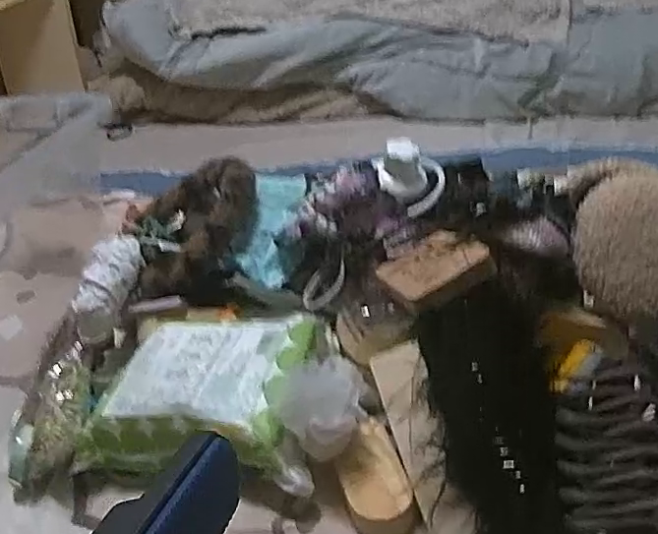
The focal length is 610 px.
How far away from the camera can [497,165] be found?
2.262ft

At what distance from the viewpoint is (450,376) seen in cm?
33.8

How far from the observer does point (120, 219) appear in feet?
2.41

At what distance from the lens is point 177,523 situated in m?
0.09

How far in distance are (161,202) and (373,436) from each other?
0.32 meters

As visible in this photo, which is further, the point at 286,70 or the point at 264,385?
the point at 286,70

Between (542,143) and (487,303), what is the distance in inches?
17.97

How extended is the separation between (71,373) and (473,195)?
0.32 m

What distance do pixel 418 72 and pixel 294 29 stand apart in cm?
21.6

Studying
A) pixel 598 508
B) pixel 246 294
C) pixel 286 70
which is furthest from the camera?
pixel 286 70

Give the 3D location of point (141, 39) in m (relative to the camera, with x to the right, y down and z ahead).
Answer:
(-0.343, -0.377, 0.963)

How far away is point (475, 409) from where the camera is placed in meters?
0.32

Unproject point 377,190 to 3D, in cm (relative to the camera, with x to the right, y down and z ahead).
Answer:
(3.7, -5.9, 46.8)

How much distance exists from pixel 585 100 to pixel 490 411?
0.65m

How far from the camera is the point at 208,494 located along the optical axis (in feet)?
0.34

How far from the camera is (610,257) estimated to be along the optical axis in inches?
14.94

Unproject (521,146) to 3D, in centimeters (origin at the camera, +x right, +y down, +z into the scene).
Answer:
(24.7, -15.9, 74.9)

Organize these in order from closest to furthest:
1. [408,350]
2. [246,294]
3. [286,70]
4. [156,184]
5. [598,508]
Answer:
[598,508], [408,350], [246,294], [156,184], [286,70]

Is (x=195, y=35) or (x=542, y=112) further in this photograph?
(x=195, y=35)

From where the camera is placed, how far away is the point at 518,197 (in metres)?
0.39

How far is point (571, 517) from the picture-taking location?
0.875 feet

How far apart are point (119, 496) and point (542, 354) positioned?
308mm

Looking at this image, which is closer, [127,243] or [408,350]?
[408,350]
